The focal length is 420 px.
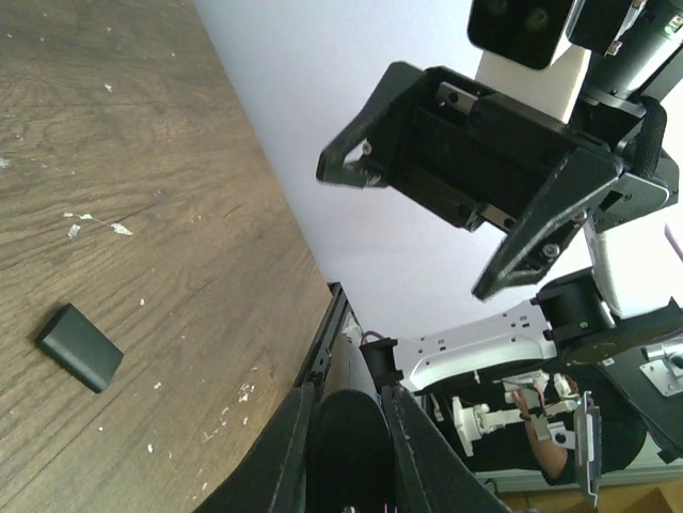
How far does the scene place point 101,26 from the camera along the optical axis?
0.462 meters

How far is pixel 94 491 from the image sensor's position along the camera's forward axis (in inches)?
11.56

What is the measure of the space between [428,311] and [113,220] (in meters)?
0.663

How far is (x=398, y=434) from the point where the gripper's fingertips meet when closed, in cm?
2.6

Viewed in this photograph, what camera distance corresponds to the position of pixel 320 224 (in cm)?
85.5

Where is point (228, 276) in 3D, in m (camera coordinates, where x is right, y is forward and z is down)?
(-0.150, 0.535, 0.021)

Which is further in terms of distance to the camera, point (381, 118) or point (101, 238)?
point (101, 238)

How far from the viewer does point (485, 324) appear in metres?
0.529

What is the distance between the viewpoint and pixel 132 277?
389 millimetres

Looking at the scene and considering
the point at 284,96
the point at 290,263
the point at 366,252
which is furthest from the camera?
the point at 366,252

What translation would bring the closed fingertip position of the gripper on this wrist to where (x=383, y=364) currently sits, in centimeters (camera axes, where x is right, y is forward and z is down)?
(5.1, 47.4, 10.8)

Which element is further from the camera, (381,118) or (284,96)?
(284,96)

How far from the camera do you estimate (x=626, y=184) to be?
0.252 m

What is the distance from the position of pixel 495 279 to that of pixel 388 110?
0.096 meters

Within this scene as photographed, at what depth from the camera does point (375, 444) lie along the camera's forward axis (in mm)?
70

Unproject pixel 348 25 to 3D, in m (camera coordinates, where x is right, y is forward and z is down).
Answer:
(0.004, 0.715, -0.404)

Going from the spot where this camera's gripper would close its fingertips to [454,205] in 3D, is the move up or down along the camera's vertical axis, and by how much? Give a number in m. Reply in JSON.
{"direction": "up", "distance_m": 0.064}

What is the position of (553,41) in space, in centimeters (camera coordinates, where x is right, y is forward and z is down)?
(8.5, 16.9, -9.0)

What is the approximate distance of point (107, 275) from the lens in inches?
14.28

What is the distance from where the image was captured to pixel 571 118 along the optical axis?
0.255 meters

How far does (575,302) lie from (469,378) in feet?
0.519

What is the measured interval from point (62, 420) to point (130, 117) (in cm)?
32.1

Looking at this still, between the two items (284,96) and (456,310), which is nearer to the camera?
(284,96)

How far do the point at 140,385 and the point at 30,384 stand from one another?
91 millimetres

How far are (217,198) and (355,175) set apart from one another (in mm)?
408

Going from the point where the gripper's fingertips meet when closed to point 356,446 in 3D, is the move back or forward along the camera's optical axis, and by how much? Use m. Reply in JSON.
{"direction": "back", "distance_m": 0.024}

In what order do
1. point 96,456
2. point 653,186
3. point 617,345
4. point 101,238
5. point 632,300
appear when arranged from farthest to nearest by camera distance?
point 617,345
point 632,300
point 101,238
point 96,456
point 653,186
